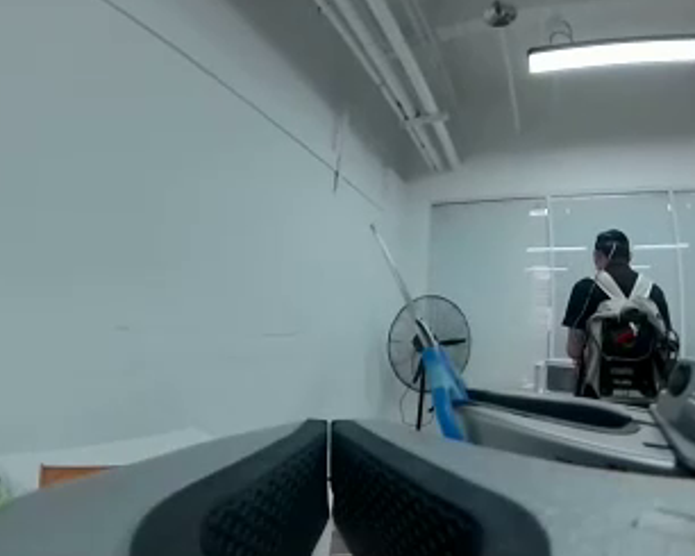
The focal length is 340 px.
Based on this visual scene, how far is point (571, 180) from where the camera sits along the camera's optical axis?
109.44 inches

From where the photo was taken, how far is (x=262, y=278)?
160.3 cm

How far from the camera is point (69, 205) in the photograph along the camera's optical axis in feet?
2.68

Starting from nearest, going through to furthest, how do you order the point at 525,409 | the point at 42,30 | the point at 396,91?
the point at 525,409, the point at 42,30, the point at 396,91

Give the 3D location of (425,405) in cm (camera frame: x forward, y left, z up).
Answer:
(282.2, -66.9, -108.7)

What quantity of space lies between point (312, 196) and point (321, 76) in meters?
0.88

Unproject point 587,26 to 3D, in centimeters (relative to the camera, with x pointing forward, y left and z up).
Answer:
(210.8, -202.4, 204.8)

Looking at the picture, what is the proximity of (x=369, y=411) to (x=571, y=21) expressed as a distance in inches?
143.17

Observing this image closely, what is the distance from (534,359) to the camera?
8.987 feet

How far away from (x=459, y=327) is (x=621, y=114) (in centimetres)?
261.1

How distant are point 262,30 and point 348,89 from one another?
1002mm

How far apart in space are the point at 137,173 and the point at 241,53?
2.839ft

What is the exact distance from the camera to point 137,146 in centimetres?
100.5

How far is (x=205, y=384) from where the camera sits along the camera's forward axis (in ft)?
4.24

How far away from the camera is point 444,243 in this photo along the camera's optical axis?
3214 mm

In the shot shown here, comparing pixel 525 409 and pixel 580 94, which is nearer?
pixel 525 409

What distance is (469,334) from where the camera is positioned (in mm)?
2775

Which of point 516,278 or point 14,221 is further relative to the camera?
point 516,278

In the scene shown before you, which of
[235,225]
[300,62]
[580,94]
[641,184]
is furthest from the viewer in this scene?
[580,94]

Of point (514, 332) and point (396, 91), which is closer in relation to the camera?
point (396, 91)

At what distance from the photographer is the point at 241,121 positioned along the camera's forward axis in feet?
4.77

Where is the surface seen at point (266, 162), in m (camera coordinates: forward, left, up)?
(1.622, 0.401, 0.579)

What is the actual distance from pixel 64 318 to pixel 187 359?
490mm
